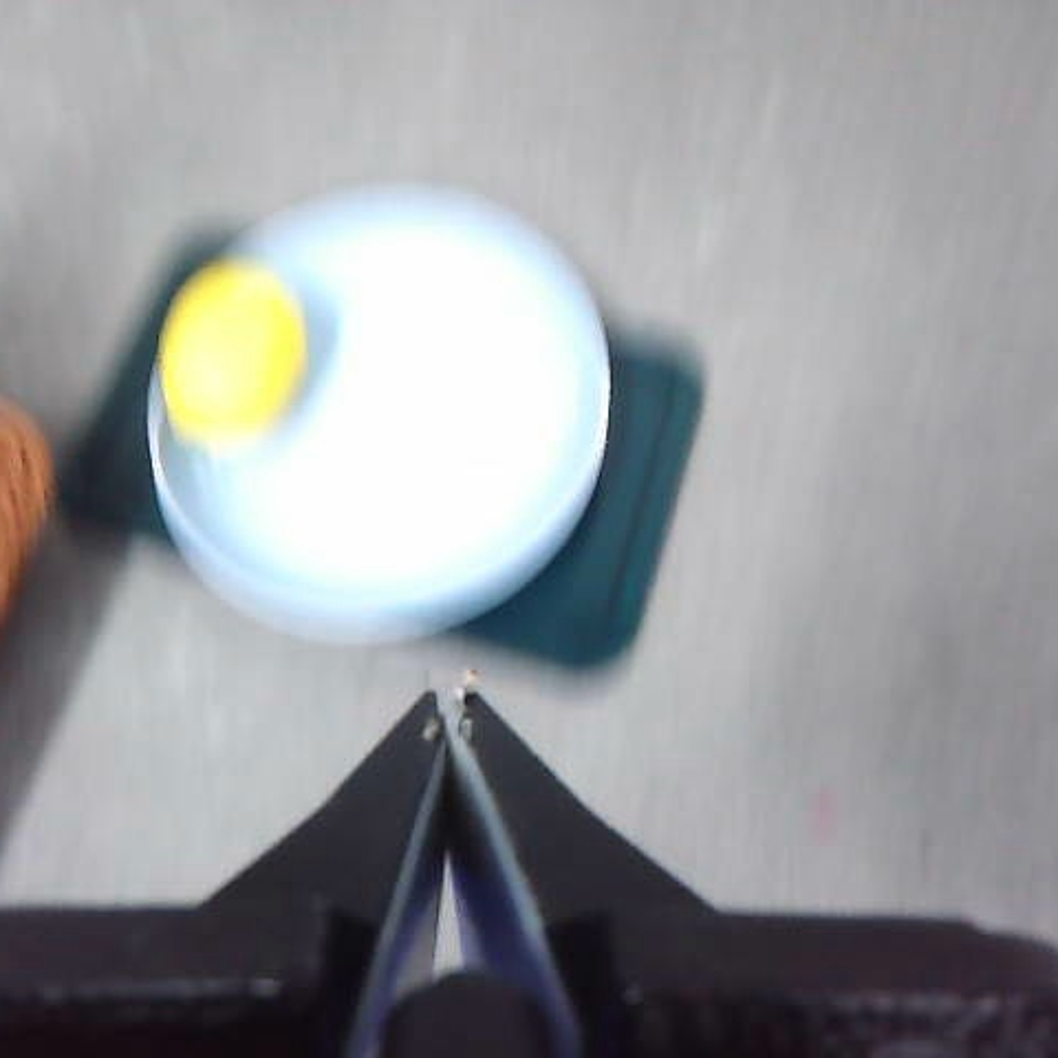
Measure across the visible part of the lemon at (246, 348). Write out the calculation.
Actual span ≈ 6.2 cm
Edges: (160, 360), (307, 341)
Span in pixels = √((307 - 160)² + (360 - 341)²) = 148 px
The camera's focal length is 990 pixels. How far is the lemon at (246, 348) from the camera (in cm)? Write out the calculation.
Distance from the camera = focal length × actual span / span in pixels = 990 × 6.2 / 148 = 41.5 cm
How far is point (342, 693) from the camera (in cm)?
40.9
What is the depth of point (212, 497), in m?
0.434
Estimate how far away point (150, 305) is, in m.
0.493
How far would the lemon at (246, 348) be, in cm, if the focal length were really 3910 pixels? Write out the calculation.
Distance from the camera = focal length × actual span / span in pixels = 3910 × 6.2 / 148 = 163.8 cm
